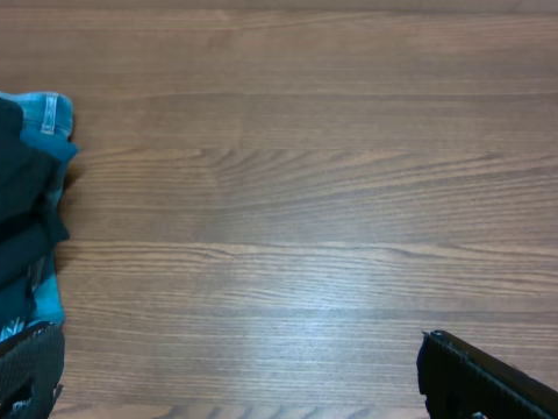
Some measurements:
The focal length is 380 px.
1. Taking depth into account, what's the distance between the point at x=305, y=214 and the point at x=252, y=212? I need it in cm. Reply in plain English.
The vector from the point at x=305, y=214 to the point at x=252, y=212 has a length of 6.0 centimeters.
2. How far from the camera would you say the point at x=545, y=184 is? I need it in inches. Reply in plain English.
The point at x=545, y=184 sits 19.0 inches from the camera.
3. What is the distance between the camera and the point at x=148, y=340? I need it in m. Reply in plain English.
The distance from the camera to the point at x=148, y=340 is 0.364 meters.
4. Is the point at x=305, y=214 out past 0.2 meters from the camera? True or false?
True
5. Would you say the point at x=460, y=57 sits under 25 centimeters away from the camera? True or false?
False
